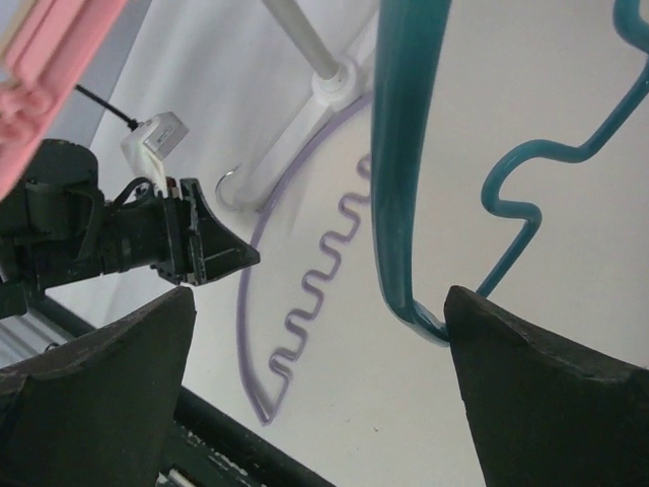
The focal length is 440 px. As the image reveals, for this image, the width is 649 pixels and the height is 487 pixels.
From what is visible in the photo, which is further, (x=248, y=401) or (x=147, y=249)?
(x=248, y=401)

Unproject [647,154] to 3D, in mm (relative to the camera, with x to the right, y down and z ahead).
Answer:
(284, -78, 381)

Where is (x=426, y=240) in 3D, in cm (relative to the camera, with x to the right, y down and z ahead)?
(10.4, -0.3, 44.7)

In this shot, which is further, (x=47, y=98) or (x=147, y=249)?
(x=147, y=249)

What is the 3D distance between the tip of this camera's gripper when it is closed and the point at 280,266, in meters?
0.36

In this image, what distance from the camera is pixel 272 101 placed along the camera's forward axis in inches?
22.23

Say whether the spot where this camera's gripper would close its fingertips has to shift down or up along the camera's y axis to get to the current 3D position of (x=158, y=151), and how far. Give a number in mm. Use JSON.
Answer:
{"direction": "up", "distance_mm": 97}

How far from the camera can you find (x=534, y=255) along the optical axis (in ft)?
1.32

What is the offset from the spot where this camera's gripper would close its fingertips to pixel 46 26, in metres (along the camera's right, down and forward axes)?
(-0.105, -0.100, 0.016)

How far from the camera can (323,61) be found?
457 mm

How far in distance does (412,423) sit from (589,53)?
0.40 meters

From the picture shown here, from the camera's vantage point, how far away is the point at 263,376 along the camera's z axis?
1.616 feet

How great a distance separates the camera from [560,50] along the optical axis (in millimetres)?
430

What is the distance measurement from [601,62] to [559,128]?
0.07 m

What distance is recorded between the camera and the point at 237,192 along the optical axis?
1.819 feet

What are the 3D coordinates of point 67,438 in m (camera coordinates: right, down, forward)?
(-0.044, 0.034, 0.075)

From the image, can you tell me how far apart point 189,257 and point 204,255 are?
1.5cm

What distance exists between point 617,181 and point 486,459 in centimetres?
36.7

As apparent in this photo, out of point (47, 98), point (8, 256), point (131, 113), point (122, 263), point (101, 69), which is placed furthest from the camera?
point (101, 69)

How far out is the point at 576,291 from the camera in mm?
383

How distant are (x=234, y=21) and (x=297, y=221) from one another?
32.7cm

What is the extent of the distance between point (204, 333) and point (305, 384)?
0.15 meters

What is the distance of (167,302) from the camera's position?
0.12 meters

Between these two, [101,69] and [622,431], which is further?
[101,69]

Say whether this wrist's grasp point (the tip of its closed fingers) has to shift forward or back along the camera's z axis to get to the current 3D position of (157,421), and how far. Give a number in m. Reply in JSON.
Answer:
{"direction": "back", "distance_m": 0.034}

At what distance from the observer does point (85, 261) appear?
0.35 metres

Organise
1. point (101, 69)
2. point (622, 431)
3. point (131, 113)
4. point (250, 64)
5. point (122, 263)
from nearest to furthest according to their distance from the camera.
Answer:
point (622, 431) → point (122, 263) → point (250, 64) → point (131, 113) → point (101, 69)
